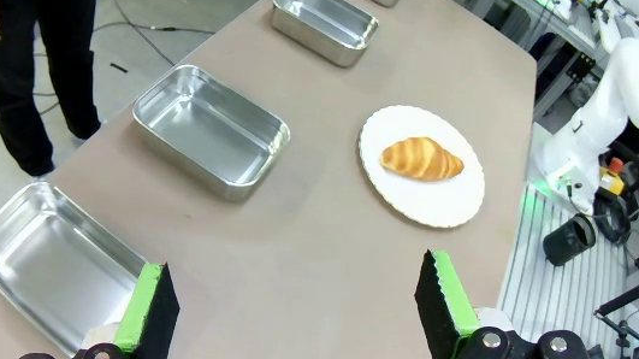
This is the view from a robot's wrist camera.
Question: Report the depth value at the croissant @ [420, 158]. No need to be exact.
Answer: approx. 61 cm

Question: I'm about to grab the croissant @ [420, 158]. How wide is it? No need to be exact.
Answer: approx. 7 cm

